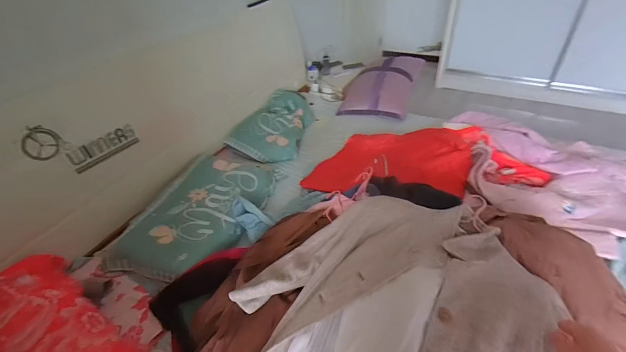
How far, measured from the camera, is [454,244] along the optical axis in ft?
2.363

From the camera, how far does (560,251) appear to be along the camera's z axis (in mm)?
721

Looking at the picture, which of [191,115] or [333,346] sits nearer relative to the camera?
[333,346]

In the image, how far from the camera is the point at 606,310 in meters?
0.632

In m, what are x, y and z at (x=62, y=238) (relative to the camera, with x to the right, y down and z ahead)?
(-0.862, 0.214, 1.069)

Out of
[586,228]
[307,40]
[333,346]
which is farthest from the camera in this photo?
[307,40]

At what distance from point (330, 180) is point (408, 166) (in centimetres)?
34.3

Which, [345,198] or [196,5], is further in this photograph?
[196,5]

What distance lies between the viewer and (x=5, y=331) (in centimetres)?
82.8

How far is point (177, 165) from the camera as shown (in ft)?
5.305

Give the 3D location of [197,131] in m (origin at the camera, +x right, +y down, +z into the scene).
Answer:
(-0.636, -0.242, 1.705)

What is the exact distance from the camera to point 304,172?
1536 millimetres

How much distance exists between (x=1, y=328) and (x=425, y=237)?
1142 mm

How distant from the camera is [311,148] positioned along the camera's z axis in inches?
63.93

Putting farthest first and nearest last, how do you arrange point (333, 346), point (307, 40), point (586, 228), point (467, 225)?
point (307, 40) → point (586, 228) → point (467, 225) → point (333, 346)

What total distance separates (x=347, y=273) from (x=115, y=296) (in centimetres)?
87.2

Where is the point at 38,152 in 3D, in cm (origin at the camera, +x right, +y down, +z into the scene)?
(-87.4, -7.6, 99.0)

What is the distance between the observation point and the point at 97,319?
35.57 inches

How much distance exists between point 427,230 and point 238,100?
1455mm

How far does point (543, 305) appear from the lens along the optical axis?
1.980 ft

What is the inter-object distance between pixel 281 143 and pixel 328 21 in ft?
5.264

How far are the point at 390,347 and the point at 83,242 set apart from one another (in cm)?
113.1

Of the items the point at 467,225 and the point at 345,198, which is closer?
the point at 467,225
